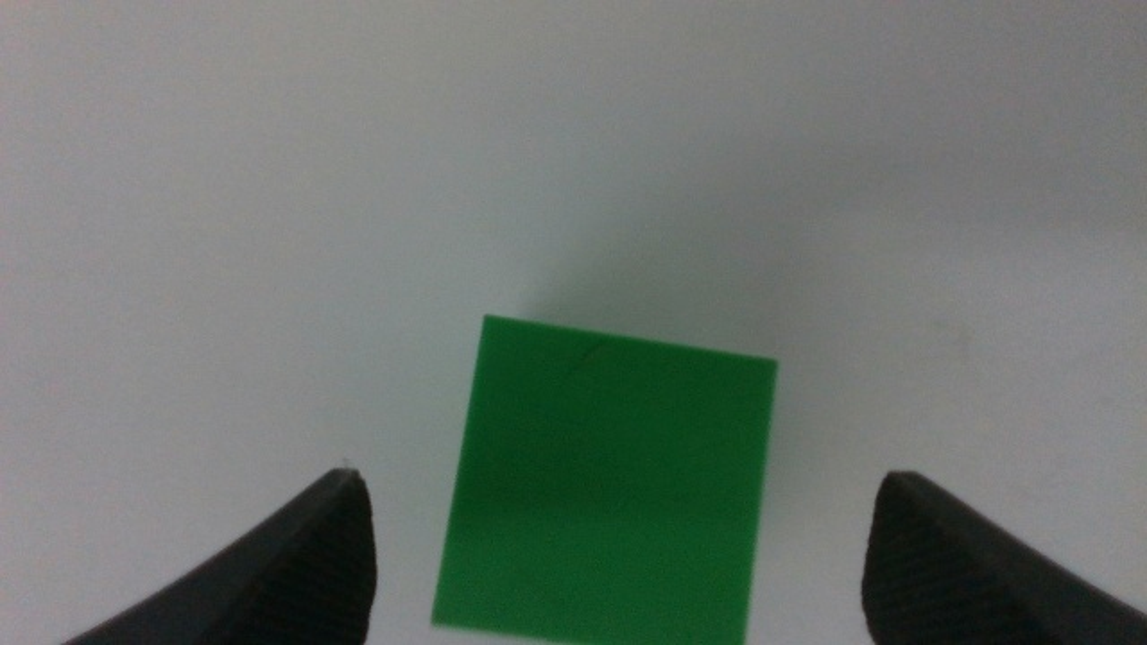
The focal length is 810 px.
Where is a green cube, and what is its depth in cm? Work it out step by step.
Pixel: (603, 529)
Edges: (460, 469), (756, 514)
Span in the image = √((756 - 460)² + (514 - 469)²) = 299 px
Physical span ≈ 5.0 cm
Distance from the camera = focal length · physical span / span in the image = 810 · 5.0 / 299 = 13.5 cm
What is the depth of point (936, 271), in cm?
18.4
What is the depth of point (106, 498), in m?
0.173
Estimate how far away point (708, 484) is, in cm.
13.7
